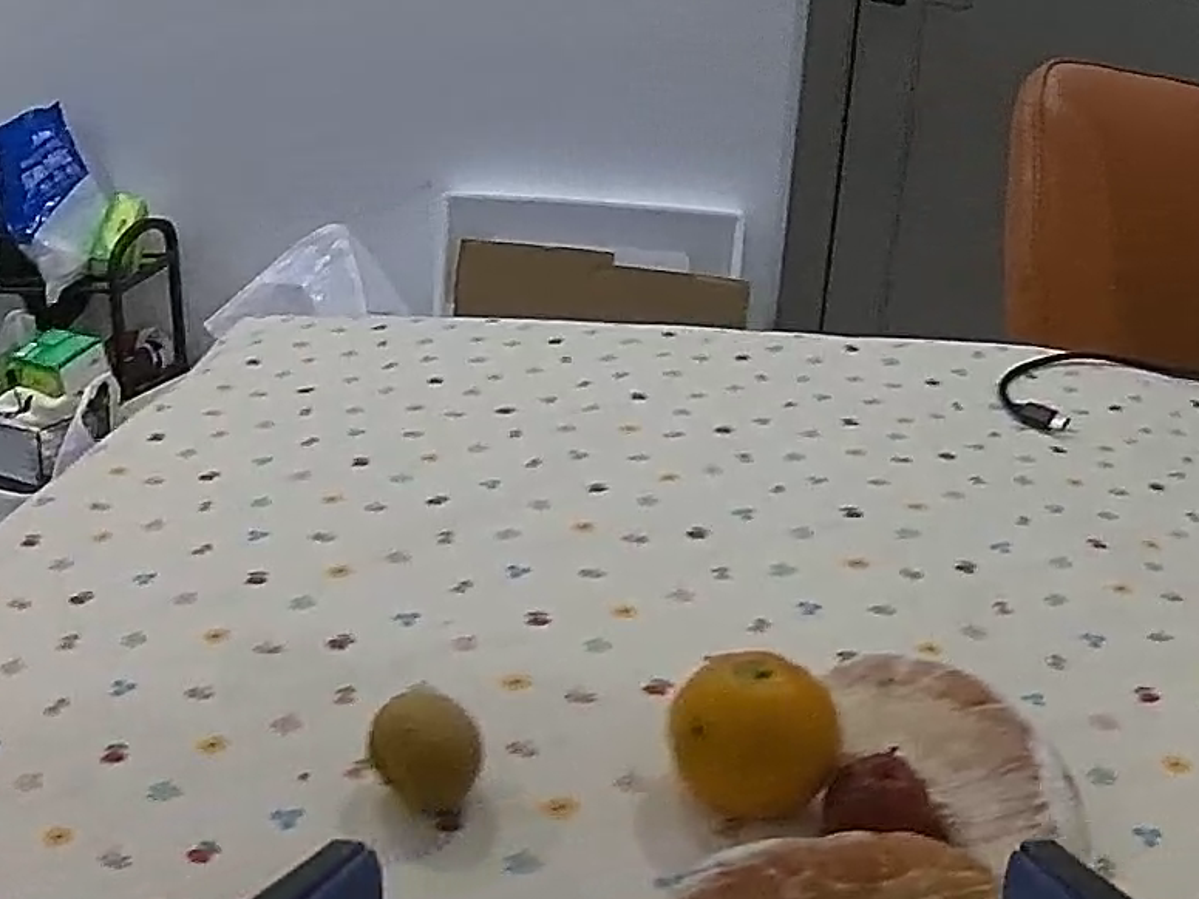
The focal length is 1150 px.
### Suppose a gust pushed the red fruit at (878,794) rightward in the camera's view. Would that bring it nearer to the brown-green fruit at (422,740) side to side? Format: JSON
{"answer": "no"}

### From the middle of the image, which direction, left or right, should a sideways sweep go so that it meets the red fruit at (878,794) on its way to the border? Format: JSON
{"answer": "right"}

